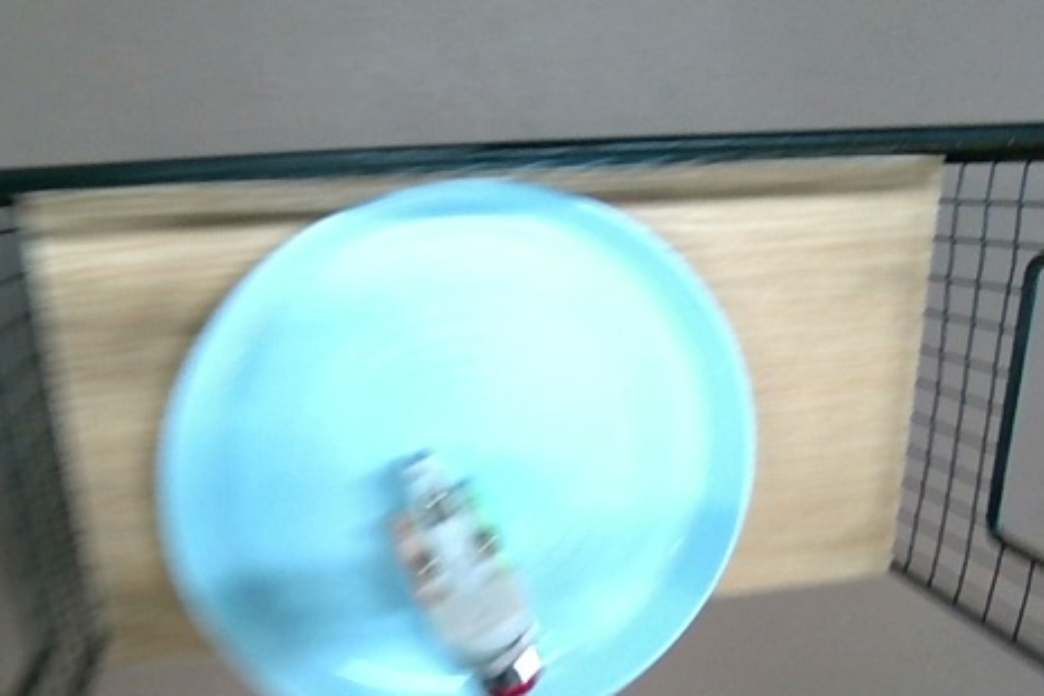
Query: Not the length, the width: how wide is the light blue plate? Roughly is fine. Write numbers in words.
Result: Nineteen centimetres.
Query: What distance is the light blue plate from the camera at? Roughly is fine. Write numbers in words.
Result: Twenty-eight centimetres.
